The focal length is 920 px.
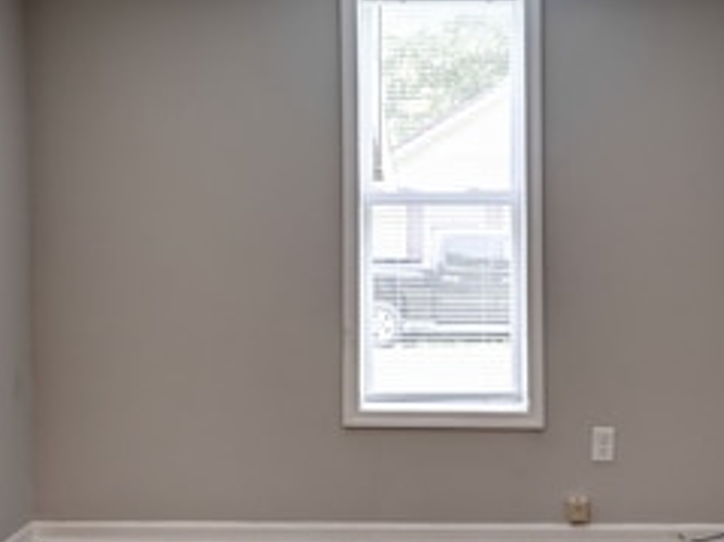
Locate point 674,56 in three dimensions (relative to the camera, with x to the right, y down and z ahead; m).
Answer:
(1.20, -0.83, 3.38)

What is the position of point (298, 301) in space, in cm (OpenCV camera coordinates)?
(-23, 11, 358)

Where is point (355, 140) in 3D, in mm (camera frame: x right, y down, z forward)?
(-14, -506, 3501)

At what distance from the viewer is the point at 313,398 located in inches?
142

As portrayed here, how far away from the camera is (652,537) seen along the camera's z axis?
137 inches

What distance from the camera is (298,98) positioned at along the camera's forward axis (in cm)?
352

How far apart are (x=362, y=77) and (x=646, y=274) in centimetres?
133

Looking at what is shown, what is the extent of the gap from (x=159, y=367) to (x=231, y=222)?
2.06 ft

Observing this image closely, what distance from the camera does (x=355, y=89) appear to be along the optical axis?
3.49m

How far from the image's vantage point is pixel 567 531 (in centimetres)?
352

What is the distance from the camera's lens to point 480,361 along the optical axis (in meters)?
3.61

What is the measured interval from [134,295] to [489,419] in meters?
1.44

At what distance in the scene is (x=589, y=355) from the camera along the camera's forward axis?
137 inches

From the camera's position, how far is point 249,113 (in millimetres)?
3539

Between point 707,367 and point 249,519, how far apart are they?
6.07 feet

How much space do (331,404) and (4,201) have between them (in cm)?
142

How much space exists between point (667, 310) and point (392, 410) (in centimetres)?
113

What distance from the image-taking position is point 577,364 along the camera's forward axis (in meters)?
3.50
